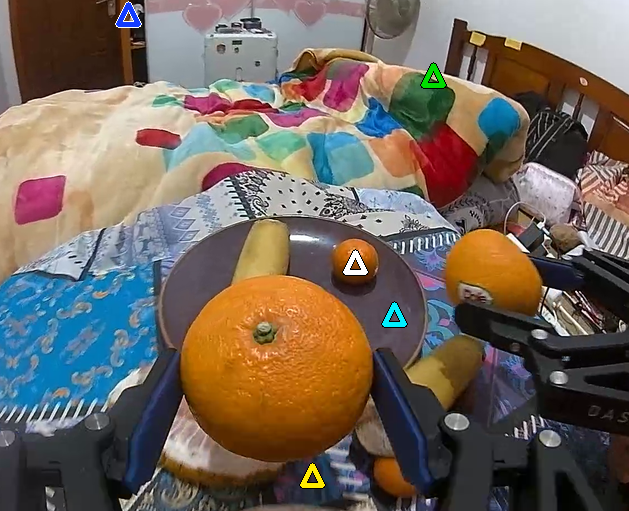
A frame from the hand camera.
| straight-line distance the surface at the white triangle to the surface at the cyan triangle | 1.9 inches |
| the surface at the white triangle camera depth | 10.3 inches |
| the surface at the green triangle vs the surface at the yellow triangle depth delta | 19.8 inches |
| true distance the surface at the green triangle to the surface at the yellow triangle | 30.6 inches |
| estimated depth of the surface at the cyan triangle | 9.8 inches |
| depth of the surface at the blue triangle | 50.6 inches |
